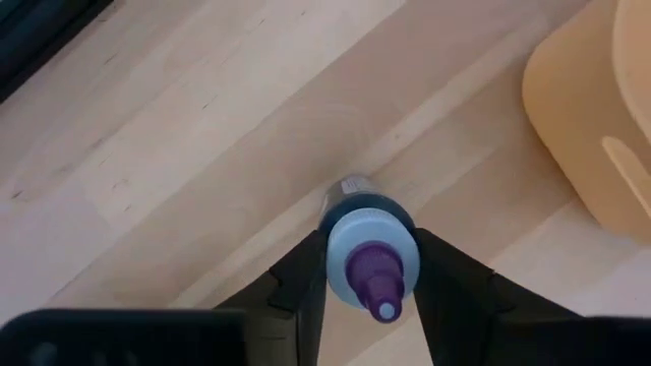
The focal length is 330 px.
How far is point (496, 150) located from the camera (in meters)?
0.180

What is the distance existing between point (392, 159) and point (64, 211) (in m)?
0.187

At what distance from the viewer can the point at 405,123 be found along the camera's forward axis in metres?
0.179

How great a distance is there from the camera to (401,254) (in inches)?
3.59

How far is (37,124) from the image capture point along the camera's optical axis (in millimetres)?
180

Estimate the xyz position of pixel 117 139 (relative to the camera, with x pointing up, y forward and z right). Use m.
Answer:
(0.026, 0.180, -0.117)

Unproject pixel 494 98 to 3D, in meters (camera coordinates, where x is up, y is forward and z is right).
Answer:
(0.048, 0.177, 0.090)

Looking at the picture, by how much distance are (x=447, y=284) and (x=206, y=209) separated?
146 millimetres

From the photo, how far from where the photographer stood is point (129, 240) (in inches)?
7.35

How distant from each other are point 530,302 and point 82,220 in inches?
8.55

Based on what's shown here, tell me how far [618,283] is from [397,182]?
0.141 meters

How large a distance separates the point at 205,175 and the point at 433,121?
5.06 inches

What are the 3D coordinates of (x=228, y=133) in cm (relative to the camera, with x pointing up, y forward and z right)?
(2.9, 18.0, -5.5)

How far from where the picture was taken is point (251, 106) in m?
0.178

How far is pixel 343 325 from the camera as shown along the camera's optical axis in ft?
0.628

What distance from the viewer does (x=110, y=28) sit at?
0.569 feet

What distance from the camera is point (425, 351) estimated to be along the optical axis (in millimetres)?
193

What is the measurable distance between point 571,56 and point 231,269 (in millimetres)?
186
